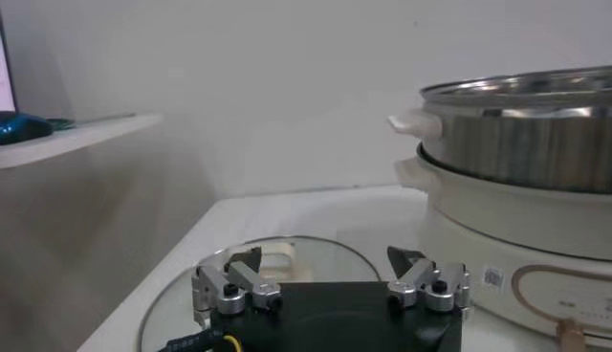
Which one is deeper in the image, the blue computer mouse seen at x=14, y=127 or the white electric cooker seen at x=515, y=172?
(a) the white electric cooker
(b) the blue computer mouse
(b)

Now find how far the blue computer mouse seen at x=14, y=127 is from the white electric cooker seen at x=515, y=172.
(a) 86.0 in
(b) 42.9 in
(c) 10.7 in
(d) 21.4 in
(d)

